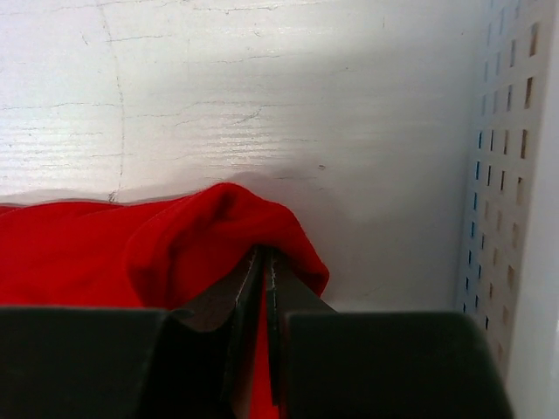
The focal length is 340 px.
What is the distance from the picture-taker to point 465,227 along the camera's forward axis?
0.456 ft

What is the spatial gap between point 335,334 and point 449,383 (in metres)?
0.01

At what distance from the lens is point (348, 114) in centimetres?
13.3

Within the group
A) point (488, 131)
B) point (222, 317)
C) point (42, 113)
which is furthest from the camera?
point (42, 113)

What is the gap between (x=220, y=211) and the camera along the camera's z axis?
137 millimetres

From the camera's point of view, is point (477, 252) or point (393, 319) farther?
point (477, 252)

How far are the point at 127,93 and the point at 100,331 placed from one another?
128mm

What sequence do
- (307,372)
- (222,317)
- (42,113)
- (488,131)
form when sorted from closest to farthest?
(307,372)
(222,317)
(488,131)
(42,113)

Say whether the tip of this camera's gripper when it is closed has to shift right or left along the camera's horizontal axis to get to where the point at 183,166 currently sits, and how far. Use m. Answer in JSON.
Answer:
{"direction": "left", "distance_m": 0.034}

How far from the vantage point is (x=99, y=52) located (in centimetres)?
13.4

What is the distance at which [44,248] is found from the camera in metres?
0.15

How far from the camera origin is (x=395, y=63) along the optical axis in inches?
5.03

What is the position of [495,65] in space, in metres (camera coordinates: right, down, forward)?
(0.074, -0.051, 0.116)

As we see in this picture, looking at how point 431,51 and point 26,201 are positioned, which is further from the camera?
point 26,201

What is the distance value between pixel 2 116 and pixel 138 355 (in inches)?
6.36

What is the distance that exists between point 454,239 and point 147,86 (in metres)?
0.14

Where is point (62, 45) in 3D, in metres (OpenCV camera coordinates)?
(-0.086, -0.067, 0.134)

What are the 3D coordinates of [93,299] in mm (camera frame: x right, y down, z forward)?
(-82, 38, 150)

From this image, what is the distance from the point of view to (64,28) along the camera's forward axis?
0.435 feet

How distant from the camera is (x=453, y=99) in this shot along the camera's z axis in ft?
0.42

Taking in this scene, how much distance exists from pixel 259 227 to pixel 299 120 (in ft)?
0.15

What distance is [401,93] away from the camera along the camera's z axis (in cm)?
13.0

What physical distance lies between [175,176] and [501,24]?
13.2cm

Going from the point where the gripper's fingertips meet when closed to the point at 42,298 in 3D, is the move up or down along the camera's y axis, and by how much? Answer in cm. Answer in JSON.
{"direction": "down", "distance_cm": 2.1}

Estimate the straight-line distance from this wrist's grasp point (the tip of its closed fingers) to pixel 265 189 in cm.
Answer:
2.8

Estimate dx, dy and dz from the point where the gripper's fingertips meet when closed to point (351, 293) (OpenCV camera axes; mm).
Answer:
(38, 18, 2)

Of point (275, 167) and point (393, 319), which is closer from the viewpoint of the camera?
point (393, 319)
